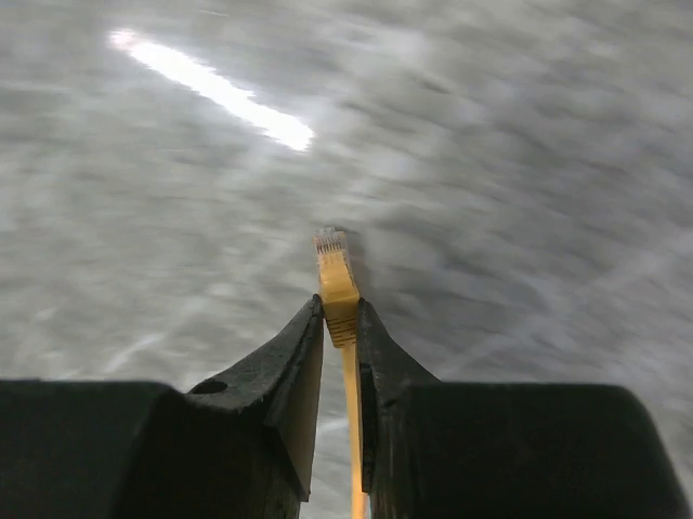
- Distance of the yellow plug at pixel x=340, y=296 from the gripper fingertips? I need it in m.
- 0.009 metres
